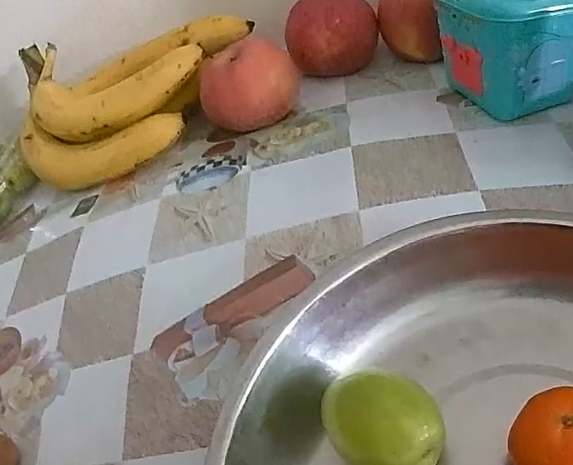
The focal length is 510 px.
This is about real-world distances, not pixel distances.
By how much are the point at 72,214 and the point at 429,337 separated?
0.30m

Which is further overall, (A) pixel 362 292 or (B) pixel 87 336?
(B) pixel 87 336

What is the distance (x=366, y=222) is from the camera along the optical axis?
0.28 m

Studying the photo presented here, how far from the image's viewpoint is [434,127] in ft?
1.05

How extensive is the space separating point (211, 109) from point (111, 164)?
3.60 inches

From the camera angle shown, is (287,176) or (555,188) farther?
(287,176)

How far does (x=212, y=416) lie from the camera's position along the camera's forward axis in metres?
0.23

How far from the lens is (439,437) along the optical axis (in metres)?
0.16

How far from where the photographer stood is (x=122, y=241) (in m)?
0.34

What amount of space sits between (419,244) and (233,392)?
0.10m

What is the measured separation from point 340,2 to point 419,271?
263 mm

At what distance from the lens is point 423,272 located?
21.7 cm

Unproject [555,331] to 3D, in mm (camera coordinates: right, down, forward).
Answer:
(115, 39, 196)

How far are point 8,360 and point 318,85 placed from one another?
0.30 metres

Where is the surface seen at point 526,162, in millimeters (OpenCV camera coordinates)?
(136, -47, 277)

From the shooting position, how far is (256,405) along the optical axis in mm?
191

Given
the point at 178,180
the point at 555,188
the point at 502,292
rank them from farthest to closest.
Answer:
the point at 178,180
the point at 555,188
the point at 502,292

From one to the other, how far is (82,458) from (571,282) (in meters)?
0.26

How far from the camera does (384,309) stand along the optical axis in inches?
8.60

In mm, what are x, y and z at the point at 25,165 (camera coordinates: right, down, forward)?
(-253, -81, 452)

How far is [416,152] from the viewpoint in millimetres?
306

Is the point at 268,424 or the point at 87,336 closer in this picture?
the point at 268,424

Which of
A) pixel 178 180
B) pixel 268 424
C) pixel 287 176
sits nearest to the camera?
pixel 268 424
